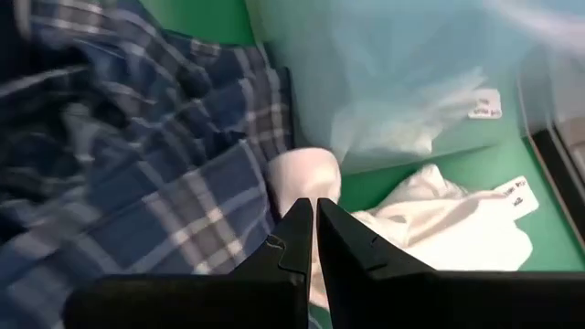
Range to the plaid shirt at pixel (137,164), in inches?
5.0in.

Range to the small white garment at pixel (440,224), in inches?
9.2in.

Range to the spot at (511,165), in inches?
12.3in.

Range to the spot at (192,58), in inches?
7.5in.

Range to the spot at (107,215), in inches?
4.7in.

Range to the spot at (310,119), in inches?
7.2in.

